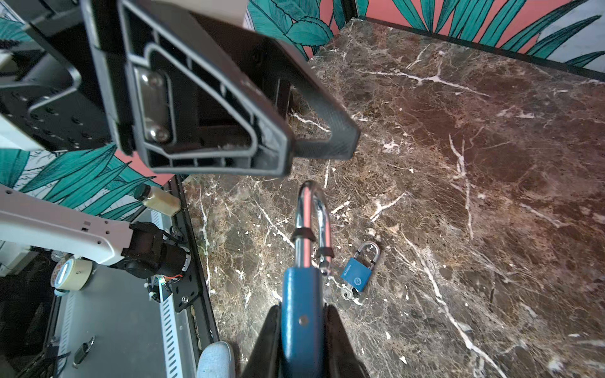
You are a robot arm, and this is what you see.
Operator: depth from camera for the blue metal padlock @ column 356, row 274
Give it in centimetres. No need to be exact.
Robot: About 32 centimetres
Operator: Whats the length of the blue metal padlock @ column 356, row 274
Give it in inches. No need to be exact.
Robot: About 4 inches
